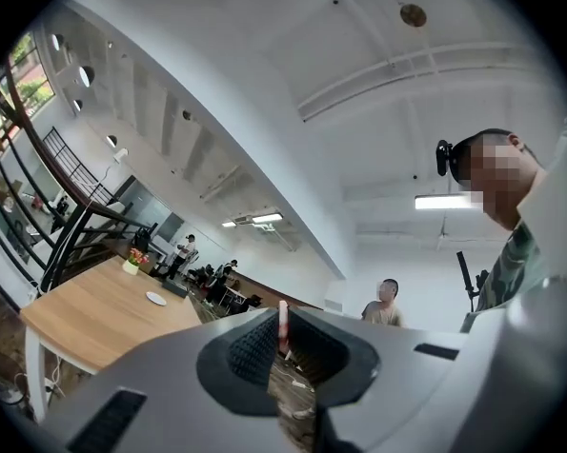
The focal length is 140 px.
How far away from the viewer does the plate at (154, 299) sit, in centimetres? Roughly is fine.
70 cm
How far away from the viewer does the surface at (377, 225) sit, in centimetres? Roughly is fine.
275 cm
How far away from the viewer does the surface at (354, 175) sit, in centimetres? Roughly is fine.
233 cm
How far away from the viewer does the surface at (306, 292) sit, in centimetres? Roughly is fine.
339 cm
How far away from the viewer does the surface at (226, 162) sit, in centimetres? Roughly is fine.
367 cm
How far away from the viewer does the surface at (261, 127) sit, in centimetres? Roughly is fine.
143 cm
